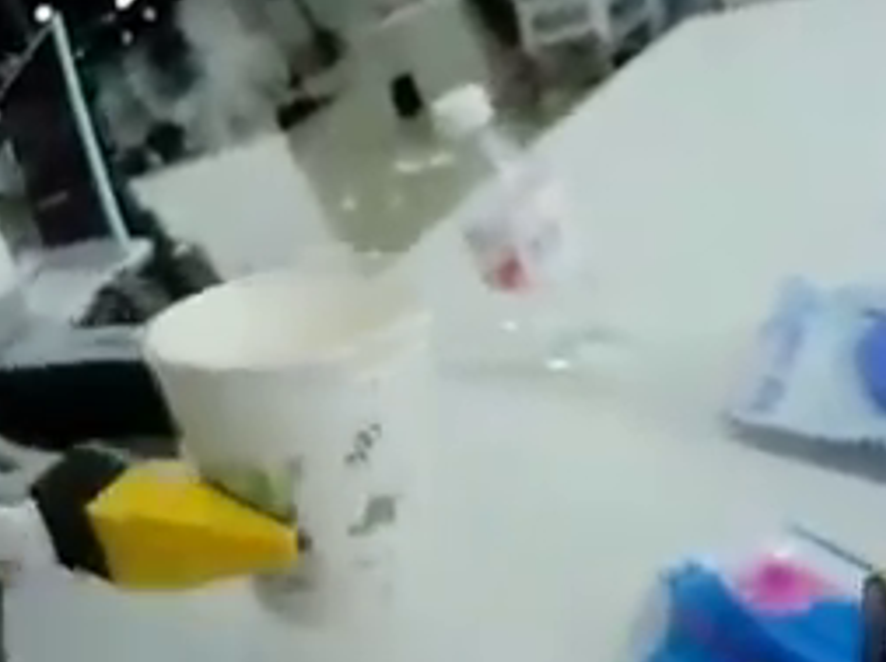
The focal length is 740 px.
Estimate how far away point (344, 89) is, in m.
5.271
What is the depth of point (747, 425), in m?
0.325
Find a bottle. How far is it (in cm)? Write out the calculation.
Location: (530, 264)
Edge pixels: (471, 244), (566, 210)
Size in the image = sqrt((566 - 471)^2 + (244 - 210)^2) = 101 px
Physical size: about 5.7 cm
Depth = focal length * physical size / size in the image = 740 * 5.7 / 101 = 41.8 cm
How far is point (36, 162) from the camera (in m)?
0.759
